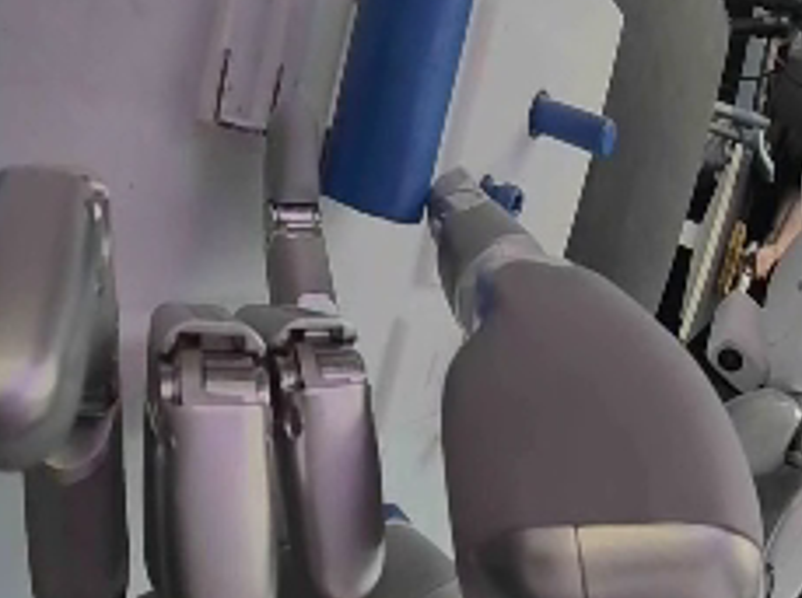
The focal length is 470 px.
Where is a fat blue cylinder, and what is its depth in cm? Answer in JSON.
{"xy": [415, 12], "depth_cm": 12.1}
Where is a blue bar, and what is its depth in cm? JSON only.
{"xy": [562, 120], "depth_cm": 21.9}
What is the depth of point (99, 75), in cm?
10.7
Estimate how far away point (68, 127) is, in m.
0.105
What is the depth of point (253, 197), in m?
0.150
